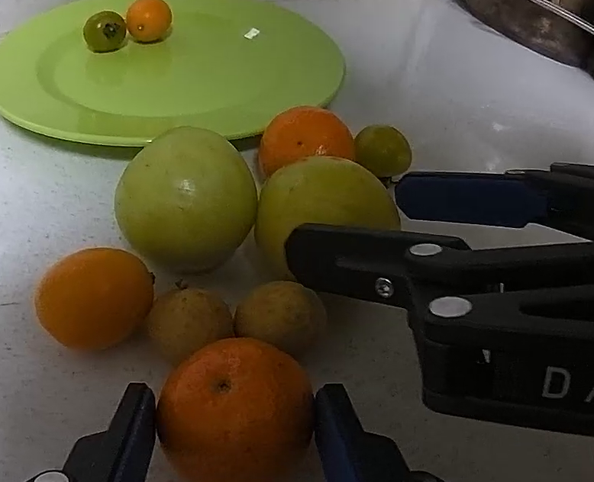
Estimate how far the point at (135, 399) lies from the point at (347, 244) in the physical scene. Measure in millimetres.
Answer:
65 millimetres
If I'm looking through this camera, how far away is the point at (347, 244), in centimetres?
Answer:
11.9 centimetres
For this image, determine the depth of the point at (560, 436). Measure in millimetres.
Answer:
154 millimetres
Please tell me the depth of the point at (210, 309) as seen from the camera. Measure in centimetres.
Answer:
13.7 centimetres
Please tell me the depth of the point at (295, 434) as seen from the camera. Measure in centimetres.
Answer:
10.7 centimetres
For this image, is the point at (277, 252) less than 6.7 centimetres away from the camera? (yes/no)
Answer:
no
